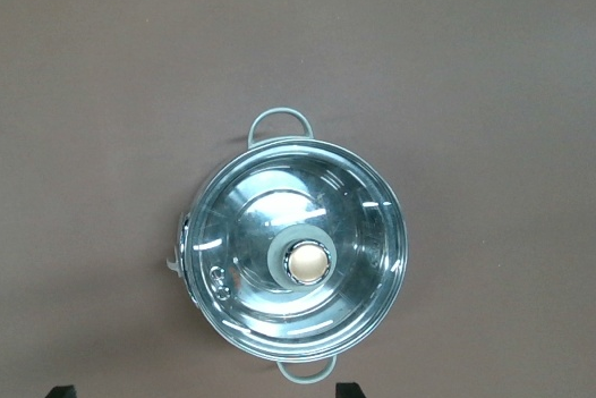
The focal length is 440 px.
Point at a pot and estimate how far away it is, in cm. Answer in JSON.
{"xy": [294, 262], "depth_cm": 41.7}
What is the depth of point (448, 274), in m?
0.611
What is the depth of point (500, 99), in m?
0.589
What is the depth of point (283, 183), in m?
0.557
